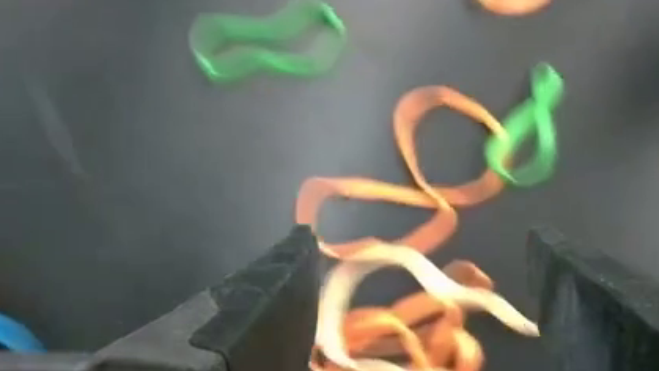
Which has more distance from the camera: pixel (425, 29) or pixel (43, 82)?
Pixel (425, 29)
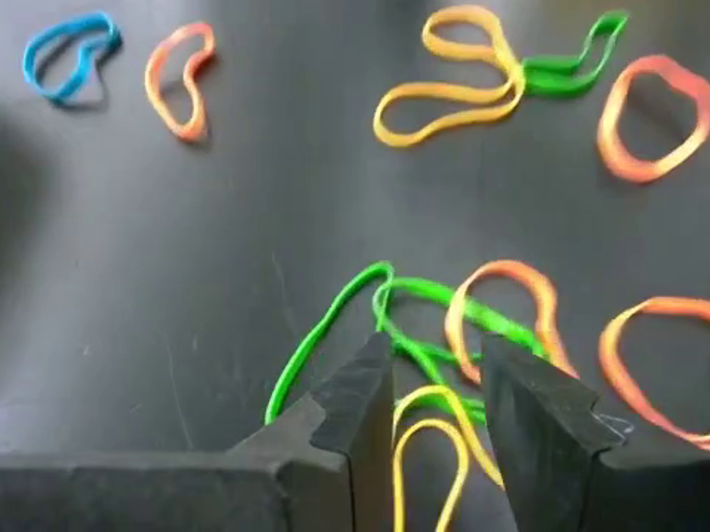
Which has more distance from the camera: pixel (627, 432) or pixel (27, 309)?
Pixel (27, 309)
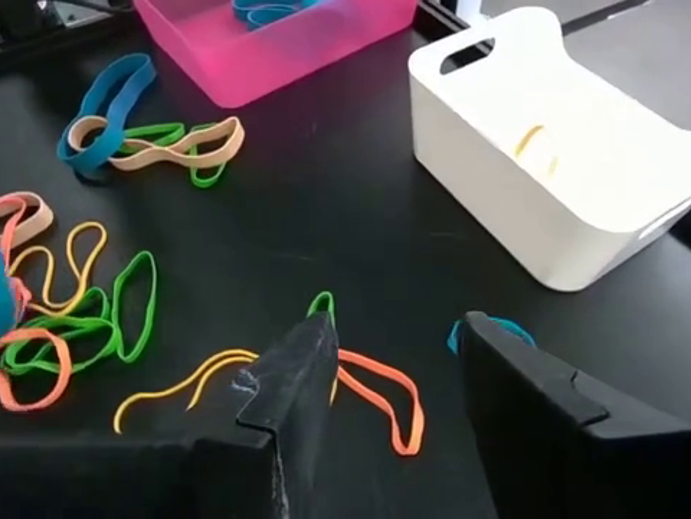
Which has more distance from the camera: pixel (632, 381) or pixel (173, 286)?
Pixel (173, 286)
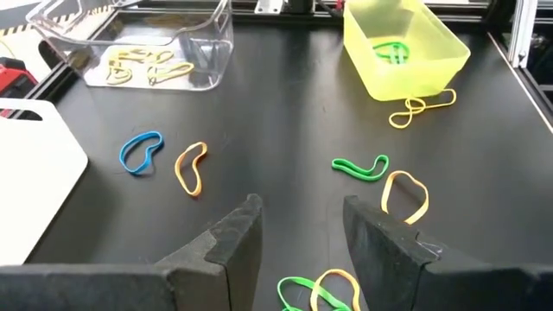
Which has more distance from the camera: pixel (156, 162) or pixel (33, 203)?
Pixel (156, 162)
